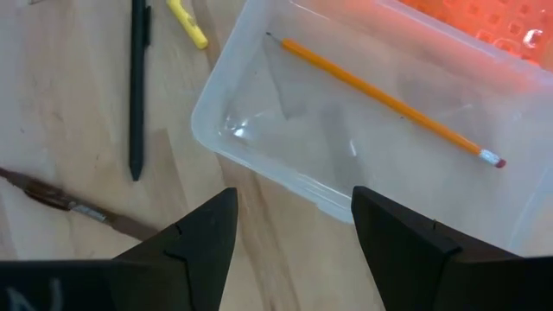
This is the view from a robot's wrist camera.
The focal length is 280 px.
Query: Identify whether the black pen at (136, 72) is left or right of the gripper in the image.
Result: left
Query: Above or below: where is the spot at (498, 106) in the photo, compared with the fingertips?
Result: above
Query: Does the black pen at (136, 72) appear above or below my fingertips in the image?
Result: above
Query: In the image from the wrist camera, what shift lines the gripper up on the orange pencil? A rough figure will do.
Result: 80mm right, 17mm up
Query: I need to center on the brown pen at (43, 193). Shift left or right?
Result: left
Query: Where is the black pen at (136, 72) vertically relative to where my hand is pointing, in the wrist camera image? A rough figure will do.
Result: 41mm up
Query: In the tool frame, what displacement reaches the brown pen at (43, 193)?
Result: 181mm left, 42mm down, 85mm forward
